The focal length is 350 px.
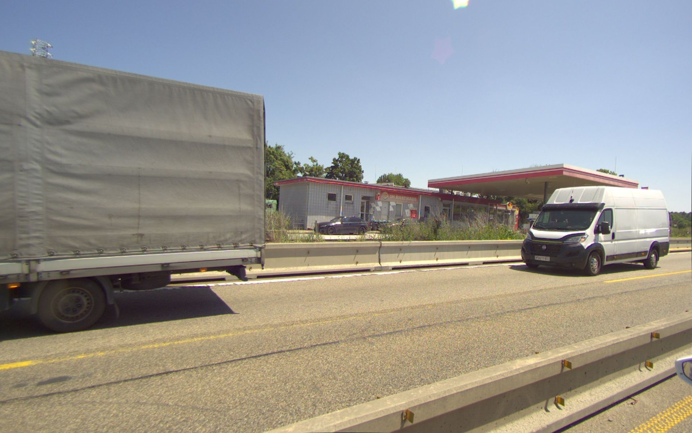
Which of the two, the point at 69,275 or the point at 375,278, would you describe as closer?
the point at 69,275

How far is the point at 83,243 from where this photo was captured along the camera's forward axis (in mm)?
4363

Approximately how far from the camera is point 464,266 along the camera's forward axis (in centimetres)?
1094

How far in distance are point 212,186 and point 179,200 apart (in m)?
0.48

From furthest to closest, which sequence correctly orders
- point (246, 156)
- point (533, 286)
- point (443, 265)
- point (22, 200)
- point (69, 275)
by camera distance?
point (443, 265), point (533, 286), point (246, 156), point (69, 275), point (22, 200)

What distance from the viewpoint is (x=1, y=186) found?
3.96 meters

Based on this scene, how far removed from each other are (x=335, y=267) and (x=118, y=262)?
5.69 meters

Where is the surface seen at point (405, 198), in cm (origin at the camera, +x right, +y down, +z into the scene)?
(598, -211, 3736)

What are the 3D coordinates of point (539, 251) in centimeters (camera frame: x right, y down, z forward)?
(612, 101, 1141)

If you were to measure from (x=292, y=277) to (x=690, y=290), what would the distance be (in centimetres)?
898

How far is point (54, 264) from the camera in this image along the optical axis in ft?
13.9

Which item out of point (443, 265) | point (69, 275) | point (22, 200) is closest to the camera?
point (22, 200)

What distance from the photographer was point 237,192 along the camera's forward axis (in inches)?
211

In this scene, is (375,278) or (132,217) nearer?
(132,217)

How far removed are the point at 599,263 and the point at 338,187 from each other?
79.7ft

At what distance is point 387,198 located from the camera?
36.3 meters

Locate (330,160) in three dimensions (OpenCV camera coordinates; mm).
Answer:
(-3183, -9747, 61393)

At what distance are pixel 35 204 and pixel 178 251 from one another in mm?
1624

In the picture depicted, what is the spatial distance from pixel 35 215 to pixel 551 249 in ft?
39.9

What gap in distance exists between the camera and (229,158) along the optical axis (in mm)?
5249

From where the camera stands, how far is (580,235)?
424 inches

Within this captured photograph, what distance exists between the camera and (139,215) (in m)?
4.69

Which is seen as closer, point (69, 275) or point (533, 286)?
point (69, 275)
